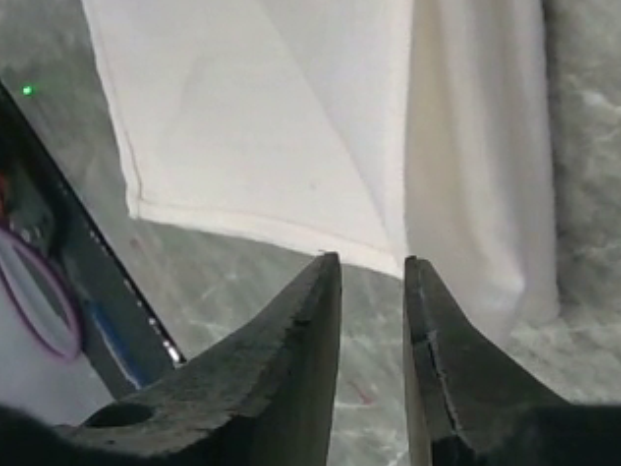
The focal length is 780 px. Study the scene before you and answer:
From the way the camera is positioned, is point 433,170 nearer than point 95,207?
Yes

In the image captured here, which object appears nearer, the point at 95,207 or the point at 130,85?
the point at 130,85

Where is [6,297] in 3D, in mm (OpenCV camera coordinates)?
(-244, 51, 659)

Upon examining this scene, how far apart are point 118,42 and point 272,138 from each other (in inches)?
4.33

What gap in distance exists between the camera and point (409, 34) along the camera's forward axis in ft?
0.664

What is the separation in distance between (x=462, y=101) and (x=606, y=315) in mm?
76

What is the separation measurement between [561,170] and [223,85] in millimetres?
151

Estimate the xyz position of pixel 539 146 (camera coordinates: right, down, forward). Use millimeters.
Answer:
(61, -23, 200)

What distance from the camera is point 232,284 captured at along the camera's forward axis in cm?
37.4

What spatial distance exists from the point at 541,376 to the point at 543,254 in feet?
0.167

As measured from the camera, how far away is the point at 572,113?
0.198m

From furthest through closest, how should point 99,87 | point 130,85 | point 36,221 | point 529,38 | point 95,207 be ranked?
point 36,221 > point 95,207 > point 99,87 > point 130,85 > point 529,38

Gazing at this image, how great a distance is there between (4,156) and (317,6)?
13.28 inches

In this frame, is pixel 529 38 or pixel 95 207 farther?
pixel 95 207

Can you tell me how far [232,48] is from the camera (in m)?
0.294

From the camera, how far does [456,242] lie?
0.725 feet

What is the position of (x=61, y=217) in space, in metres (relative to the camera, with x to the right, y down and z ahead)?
(-0.154, -0.011, 0.502)

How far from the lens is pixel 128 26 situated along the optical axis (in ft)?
1.146

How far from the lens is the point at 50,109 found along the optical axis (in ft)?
1.506

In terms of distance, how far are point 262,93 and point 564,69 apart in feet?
0.420

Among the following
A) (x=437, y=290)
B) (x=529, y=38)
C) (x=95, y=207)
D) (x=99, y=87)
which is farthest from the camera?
(x=95, y=207)

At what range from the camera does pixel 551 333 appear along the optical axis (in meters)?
0.234

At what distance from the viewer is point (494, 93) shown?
0.191 metres
